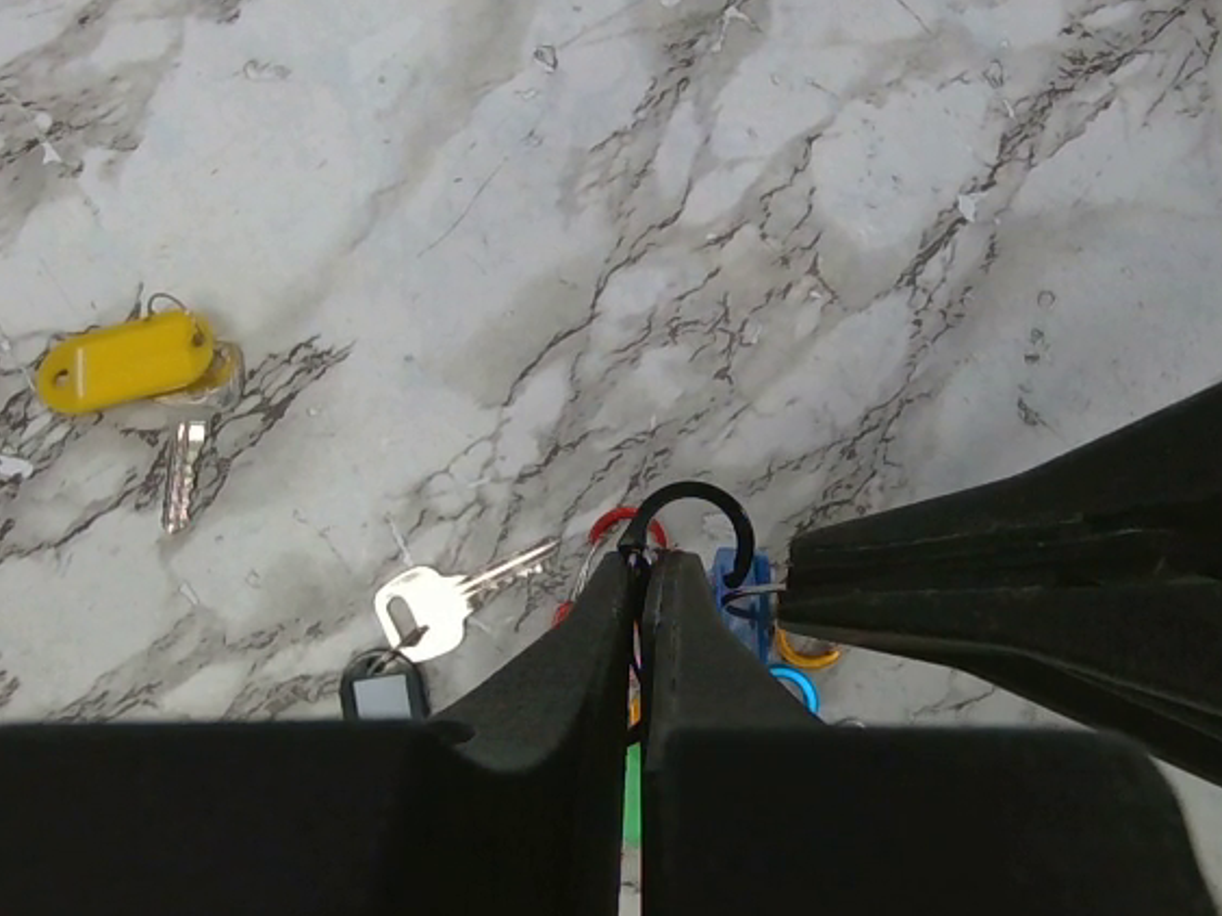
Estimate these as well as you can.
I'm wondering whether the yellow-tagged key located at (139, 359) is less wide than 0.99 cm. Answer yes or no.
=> no
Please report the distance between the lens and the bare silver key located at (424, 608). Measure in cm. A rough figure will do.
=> The depth is 24 cm.
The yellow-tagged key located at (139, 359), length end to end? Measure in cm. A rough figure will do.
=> 5 cm.
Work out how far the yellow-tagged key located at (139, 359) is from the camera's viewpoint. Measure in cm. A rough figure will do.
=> Estimated at 22 cm.
